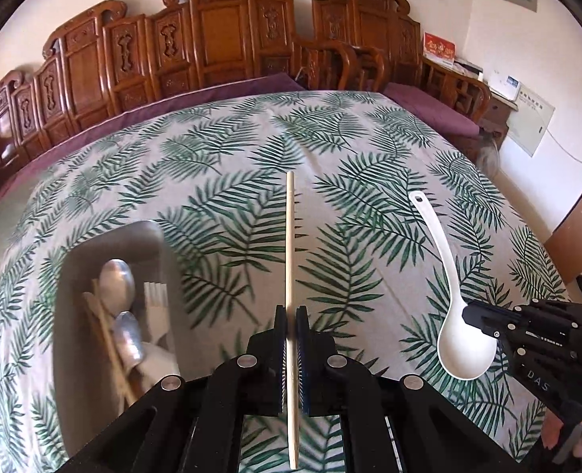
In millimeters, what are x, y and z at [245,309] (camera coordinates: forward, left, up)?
(200, 39, -62)

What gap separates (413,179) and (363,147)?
10.1 cm

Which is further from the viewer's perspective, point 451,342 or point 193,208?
point 193,208

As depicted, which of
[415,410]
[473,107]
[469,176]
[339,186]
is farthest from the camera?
[473,107]

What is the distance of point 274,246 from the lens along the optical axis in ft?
0.797

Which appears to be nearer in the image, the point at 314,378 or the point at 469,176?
the point at 314,378

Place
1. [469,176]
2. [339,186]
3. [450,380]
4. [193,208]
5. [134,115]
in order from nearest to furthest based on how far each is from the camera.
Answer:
[450,380], [193,208], [339,186], [469,176], [134,115]

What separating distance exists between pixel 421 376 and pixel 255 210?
0.776ft

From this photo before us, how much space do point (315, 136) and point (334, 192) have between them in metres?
0.147

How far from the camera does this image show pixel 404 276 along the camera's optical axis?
0.224 m

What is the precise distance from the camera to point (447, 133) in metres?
0.798

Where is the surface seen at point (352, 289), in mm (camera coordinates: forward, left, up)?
(215, -57, -48)

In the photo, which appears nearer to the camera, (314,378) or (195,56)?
(314,378)

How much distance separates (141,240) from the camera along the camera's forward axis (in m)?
0.196

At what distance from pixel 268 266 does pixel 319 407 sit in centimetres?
17.1

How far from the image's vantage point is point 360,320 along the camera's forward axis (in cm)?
19.5

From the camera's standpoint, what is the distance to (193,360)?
161 mm

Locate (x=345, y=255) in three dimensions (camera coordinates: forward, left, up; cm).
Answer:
(23.9, -5.4, -1.8)

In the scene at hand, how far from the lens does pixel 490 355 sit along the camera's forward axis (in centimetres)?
14.0

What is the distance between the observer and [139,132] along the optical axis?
0.427 m

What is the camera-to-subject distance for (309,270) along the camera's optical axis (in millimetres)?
226

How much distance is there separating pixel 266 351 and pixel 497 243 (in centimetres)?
35.3
